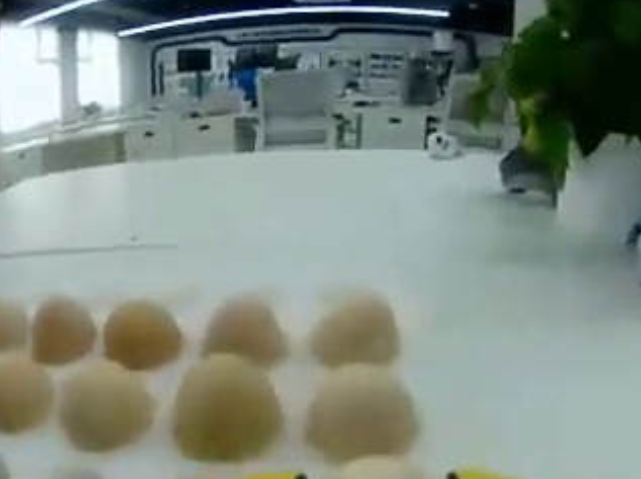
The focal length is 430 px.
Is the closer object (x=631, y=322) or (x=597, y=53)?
(x=631, y=322)

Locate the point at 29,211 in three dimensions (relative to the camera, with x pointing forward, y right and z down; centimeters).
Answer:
(64.7, -53.7, -6.4)

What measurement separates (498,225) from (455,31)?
6.558 metres

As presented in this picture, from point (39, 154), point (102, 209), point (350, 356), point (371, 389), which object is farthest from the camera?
point (39, 154)

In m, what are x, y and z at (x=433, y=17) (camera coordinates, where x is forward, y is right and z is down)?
(5.858, 1.647, -3.541)

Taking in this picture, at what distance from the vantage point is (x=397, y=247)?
1.292 feet

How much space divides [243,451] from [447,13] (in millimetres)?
6961

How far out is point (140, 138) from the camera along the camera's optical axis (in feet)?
8.239

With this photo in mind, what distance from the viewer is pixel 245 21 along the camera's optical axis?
19.658 ft

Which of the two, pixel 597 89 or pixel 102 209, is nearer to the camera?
pixel 597 89

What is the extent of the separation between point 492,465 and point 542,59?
366 millimetres

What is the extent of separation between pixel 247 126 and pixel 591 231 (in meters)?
2.429

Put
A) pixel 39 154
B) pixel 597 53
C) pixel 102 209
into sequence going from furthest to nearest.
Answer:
pixel 39 154 → pixel 102 209 → pixel 597 53

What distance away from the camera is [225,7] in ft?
18.303

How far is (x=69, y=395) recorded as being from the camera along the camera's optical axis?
14.5 centimetres

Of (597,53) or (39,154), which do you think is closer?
(597,53)

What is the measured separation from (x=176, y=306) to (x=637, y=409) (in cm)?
26.1

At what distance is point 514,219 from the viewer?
47.4cm

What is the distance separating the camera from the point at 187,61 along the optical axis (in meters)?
5.101

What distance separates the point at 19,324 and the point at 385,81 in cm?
692.2

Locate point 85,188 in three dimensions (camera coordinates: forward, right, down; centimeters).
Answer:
(75.5, -47.1, -10.9)

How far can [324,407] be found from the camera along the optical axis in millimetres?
137

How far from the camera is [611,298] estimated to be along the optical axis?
27.8 centimetres
